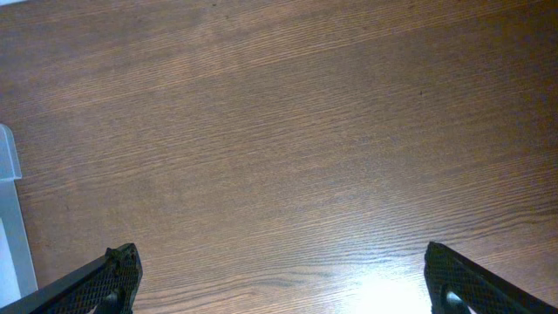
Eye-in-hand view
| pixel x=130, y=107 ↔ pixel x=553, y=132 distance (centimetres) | 53.0 |
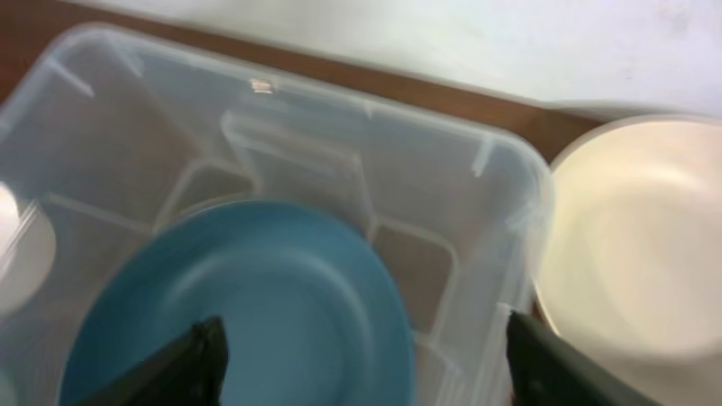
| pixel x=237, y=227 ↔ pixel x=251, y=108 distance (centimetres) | 8.8 |
